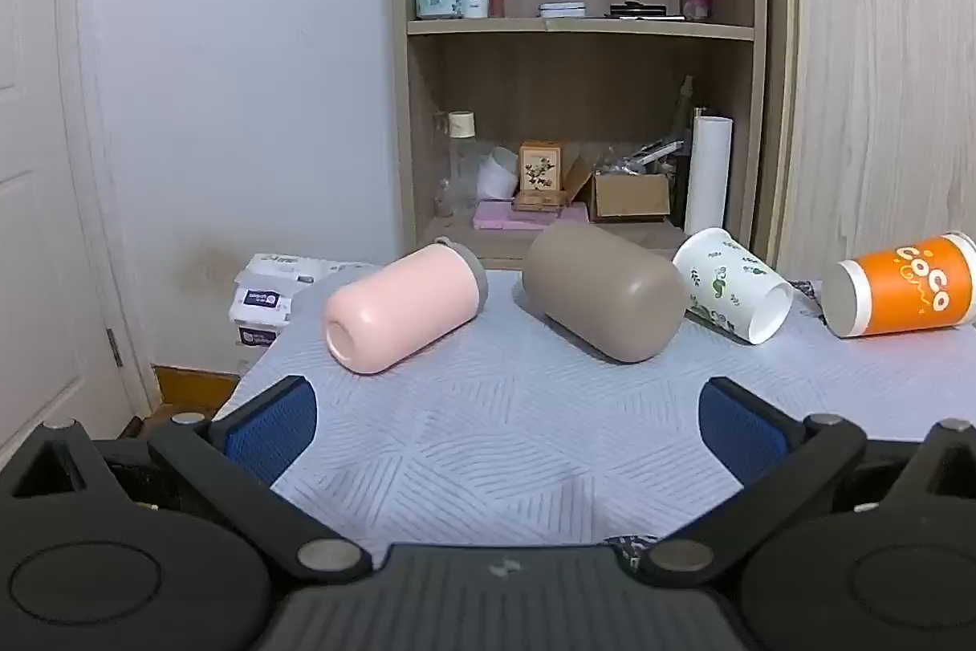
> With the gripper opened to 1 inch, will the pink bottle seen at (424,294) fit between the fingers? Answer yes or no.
no
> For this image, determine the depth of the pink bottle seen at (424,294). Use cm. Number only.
38.2
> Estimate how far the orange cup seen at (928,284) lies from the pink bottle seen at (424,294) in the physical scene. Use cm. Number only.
37.7
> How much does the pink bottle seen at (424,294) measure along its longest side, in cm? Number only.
12.0
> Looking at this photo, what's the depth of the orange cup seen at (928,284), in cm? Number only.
37.0
